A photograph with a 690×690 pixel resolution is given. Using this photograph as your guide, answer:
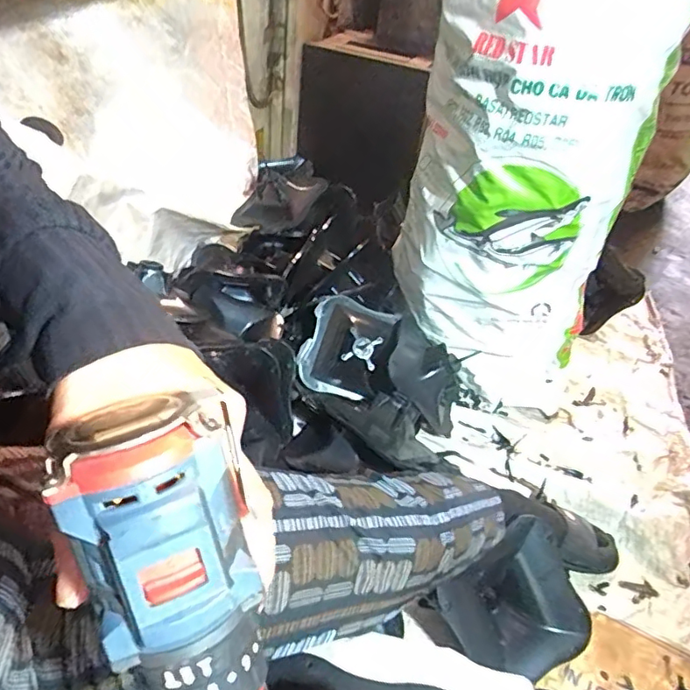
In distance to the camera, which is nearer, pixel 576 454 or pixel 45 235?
pixel 45 235

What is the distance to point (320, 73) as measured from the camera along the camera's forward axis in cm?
148.4

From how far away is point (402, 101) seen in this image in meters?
1.382

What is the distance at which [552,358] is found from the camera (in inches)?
43.39

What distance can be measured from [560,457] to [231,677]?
92.7 cm

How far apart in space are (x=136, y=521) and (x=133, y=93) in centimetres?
132.2

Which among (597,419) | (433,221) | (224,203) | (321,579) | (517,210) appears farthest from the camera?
(224,203)

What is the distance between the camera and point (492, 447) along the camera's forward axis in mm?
1017

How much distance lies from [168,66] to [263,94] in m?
0.337

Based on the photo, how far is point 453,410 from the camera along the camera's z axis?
3.546ft

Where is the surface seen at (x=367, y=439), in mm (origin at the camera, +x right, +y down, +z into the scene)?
(34, 143, 836)

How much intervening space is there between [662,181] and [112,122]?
1.727 metres

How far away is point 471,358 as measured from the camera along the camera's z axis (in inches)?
41.97

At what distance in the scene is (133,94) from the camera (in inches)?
49.60

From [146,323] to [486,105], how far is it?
0.727 meters

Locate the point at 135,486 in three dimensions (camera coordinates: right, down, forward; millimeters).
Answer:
(-66, 44, 173)

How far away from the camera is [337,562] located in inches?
17.16

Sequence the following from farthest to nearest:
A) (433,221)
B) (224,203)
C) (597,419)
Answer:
(224,203) > (597,419) > (433,221)

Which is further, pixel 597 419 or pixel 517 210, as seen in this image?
pixel 597 419

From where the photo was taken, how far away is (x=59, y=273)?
0.254 m

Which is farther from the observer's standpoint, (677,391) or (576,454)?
(677,391)

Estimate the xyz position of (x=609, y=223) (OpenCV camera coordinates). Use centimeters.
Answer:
(45.2, -20.7, 94.3)

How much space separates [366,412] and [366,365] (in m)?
0.118
